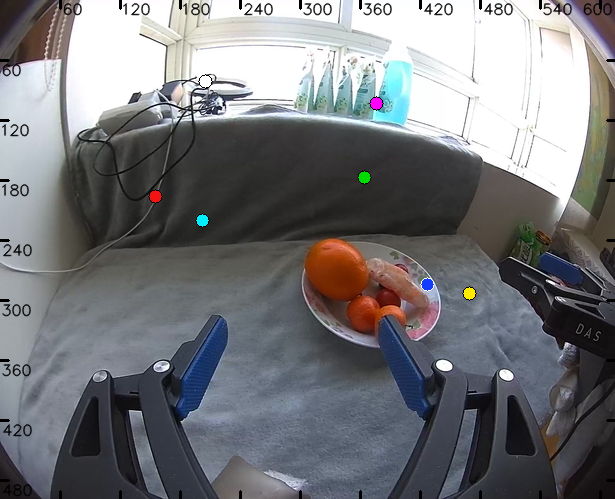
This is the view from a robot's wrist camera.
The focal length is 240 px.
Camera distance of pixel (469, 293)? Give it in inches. 12.3 inches.
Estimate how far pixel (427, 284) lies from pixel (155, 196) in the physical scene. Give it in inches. 17.1 inches.
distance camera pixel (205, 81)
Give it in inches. 26.2 inches.
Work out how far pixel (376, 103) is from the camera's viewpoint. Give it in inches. 24.5 inches.
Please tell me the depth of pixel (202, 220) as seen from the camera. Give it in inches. 14.6 inches.
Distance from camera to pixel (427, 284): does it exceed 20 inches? No.
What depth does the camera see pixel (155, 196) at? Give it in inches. 12.8 inches.
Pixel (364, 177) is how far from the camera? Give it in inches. 14.8 inches.
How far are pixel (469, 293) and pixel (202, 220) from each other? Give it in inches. 18.1 inches.
